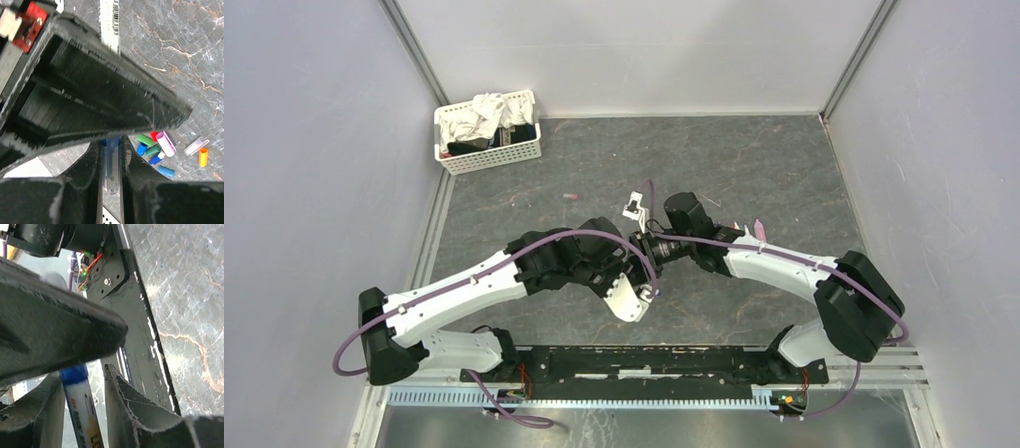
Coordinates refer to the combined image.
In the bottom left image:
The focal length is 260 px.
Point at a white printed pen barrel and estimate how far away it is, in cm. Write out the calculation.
Position in the image: (92, 447)
Endpoints: (74, 428), (97, 422)
Size in the image = √((97 - 74)² + (428 - 422)²) = 24 px
Physical size ≈ 1.1 cm
Depth = focal length × physical size / size in the image = 260 × 1.1 / 24 = 11.9 cm
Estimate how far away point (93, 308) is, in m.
0.091
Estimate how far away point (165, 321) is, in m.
0.305
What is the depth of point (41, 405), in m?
0.086
